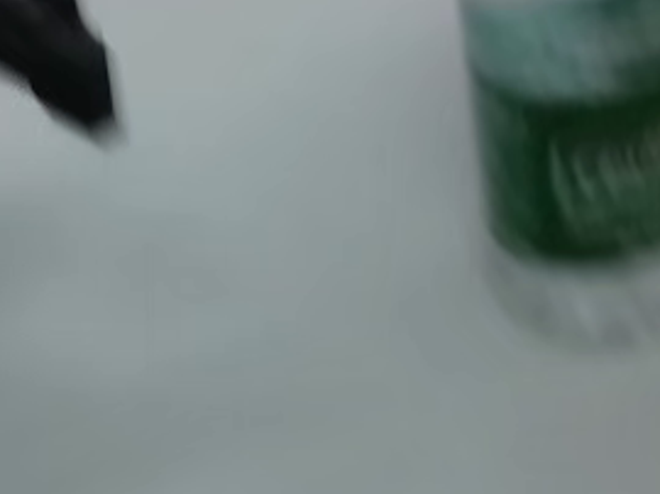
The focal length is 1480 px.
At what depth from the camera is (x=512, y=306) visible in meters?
0.436

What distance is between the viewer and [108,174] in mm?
552

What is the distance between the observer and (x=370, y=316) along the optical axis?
45.8 cm

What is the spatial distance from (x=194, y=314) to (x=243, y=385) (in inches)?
1.64

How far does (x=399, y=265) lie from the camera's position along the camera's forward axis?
1.565 feet

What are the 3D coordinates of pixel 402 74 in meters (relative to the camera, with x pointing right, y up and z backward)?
(0.027, 0.065, -0.571)

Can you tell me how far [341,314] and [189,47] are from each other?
199 millimetres

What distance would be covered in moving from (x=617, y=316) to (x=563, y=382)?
24 millimetres

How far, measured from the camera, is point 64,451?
17.00 inches

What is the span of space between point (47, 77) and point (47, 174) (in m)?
0.212

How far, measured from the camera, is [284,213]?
511 millimetres

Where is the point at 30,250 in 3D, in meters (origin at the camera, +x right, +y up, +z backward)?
(-0.106, -0.001, -0.521)

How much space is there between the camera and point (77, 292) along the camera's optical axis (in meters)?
0.495

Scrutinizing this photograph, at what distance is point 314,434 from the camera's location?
0.420 metres

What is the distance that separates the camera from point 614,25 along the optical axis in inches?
13.91

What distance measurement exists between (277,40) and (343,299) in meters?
0.176

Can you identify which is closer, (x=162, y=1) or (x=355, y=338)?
(x=355, y=338)

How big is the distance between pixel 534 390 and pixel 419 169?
0.122m

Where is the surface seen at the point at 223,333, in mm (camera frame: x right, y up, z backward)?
(-33, -27, -464)
